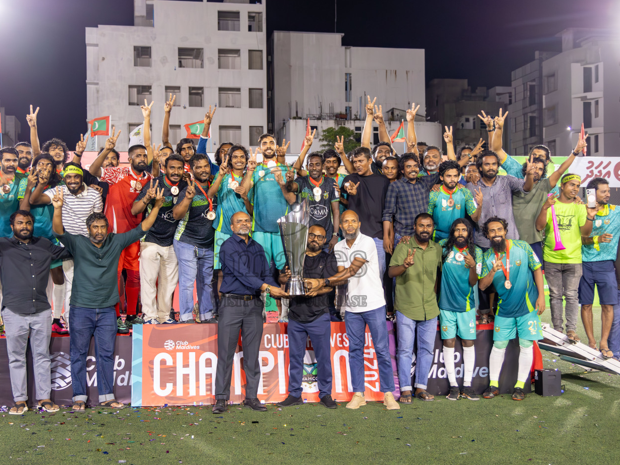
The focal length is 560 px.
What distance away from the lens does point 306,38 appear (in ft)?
147

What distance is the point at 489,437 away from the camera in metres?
5.35

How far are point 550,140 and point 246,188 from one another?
45.6 meters

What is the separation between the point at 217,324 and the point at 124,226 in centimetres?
185

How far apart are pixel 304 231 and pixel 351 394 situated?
2.09 m

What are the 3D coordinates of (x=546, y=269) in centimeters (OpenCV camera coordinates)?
(337, 53, 812)

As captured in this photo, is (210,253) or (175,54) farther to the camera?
(175,54)

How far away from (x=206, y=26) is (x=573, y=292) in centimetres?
3761

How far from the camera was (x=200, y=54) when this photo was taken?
4042cm

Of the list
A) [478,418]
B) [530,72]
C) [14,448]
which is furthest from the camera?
[530,72]

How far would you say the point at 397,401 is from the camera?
264 inches

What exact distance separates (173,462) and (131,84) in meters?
38.8

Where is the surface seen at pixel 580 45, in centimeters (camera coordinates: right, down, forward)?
(2168, -1498, 4567)

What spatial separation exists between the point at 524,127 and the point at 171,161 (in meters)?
49.8

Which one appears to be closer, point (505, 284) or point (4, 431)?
point (4, 431)

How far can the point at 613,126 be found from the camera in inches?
1681

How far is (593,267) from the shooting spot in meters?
8.16

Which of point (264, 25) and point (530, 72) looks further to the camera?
point (530, 72)

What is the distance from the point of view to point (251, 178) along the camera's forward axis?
6899 mm

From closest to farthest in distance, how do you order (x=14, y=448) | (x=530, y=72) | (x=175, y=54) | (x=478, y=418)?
(x=14, y=448), (x=478, y=418), (x=175, y=54), (x=530, y=72)

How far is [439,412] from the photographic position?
6.16m

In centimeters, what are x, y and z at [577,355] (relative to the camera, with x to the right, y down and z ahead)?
(351, 162, 749)

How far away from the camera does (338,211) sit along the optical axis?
7404 millimetres
